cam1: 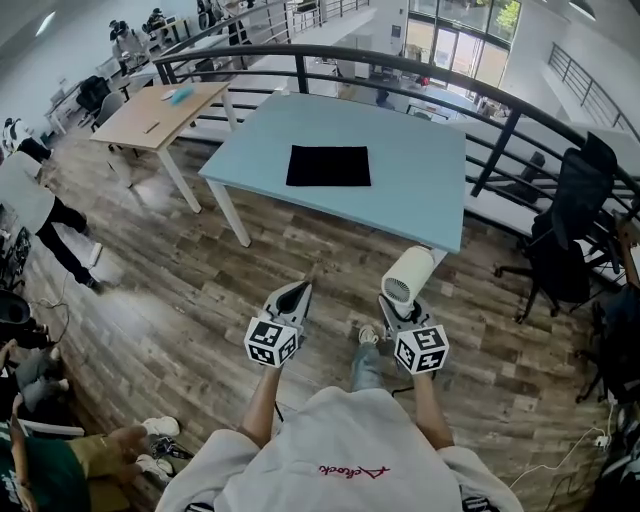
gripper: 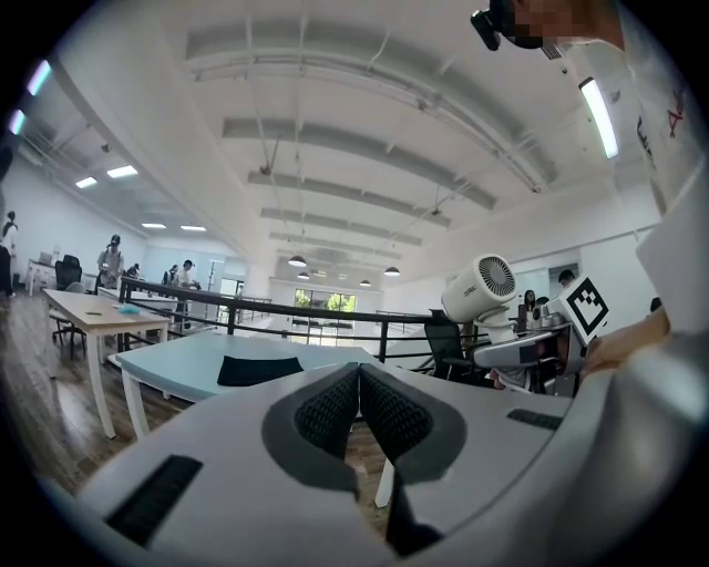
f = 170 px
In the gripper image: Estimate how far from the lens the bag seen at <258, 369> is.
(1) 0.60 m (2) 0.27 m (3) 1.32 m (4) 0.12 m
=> 1
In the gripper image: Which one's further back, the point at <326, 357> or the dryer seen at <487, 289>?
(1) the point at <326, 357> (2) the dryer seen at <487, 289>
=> 1
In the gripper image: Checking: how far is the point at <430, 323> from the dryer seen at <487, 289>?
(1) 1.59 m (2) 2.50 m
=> 1
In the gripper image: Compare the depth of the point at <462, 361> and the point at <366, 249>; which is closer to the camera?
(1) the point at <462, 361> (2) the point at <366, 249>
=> 1
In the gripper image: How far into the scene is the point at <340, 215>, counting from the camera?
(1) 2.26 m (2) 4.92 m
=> 2
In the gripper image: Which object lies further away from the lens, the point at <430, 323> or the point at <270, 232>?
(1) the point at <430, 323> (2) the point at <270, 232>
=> 2
